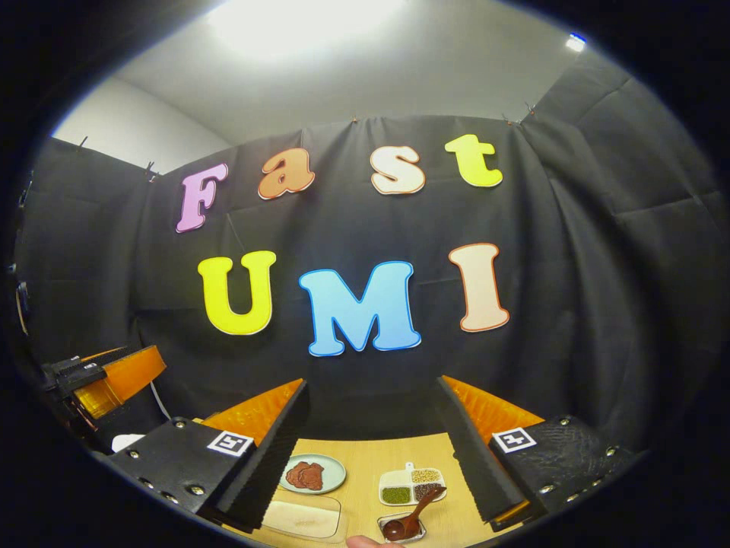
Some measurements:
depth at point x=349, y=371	73.7 centimetres
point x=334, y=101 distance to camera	154.9 centimetres
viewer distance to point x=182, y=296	71.8 centimetres
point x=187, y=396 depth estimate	65.9 centimetres
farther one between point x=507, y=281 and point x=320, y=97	point x=320, y=97
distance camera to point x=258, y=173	86.5 centimetres
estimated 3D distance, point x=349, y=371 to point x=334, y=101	216.6 centimetres
